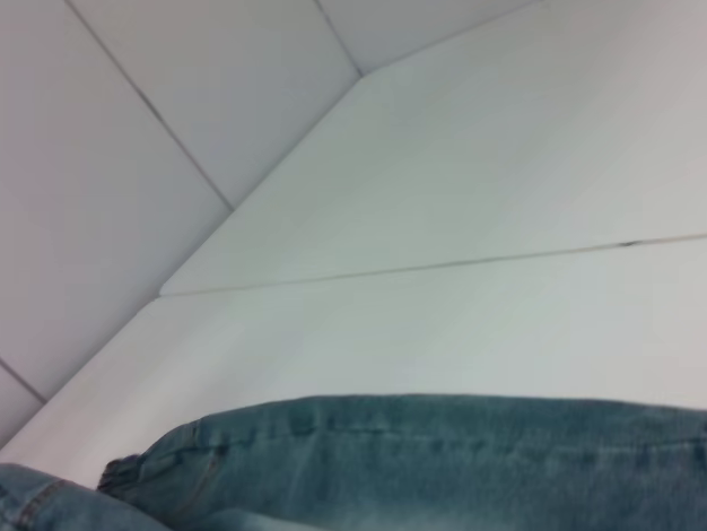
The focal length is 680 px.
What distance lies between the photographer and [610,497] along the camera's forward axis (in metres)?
0.311

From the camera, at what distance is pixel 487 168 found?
66.7cm

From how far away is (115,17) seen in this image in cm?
91.5

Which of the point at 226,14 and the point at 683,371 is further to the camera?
the point at 226,14

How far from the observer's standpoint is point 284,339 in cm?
62.8

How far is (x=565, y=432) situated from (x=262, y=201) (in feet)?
2.437

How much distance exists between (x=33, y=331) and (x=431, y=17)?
0.739 meters

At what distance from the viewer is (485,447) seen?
14.75 inches

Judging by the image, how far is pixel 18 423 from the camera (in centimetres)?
83.8

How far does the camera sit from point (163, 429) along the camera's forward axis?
2.035 ft

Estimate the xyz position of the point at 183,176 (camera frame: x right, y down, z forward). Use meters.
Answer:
(-0.242, -0.127, 0.981)

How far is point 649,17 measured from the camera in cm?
72.8

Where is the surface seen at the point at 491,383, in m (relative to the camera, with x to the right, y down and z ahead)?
(0.084, 0.072, 0.417)

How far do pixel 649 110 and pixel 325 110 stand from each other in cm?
69.4

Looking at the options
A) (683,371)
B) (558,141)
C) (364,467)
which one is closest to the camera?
(683,371)

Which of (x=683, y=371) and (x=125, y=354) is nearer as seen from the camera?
(x=683, y=371)

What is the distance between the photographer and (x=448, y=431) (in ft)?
1.310

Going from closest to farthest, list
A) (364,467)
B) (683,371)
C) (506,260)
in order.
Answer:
(683,371) < (364,467) < (506,260)

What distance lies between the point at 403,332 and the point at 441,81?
560 mm

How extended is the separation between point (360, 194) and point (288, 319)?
21.7cm

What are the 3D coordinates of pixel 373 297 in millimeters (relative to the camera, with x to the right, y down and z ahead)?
(17, 28, 594)

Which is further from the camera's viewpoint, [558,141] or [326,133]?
[326,133]

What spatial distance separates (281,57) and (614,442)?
36.62 inches
